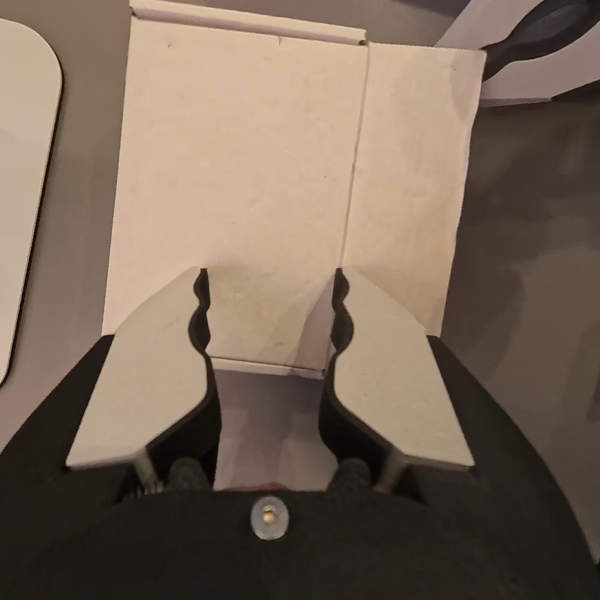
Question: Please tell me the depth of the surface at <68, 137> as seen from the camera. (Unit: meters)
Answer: 0.176 m or so.

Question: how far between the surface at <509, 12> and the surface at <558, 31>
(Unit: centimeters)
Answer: About 5.9 cm.

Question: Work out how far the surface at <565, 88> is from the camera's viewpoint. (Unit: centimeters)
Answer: Looks like 14.8 cm.

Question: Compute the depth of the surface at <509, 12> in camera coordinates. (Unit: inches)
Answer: It's roughly 5.3 in from the lens.

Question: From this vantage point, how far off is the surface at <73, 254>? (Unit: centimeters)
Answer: Estimated at 18.1 cm.

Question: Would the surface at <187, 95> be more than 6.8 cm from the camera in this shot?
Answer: yes

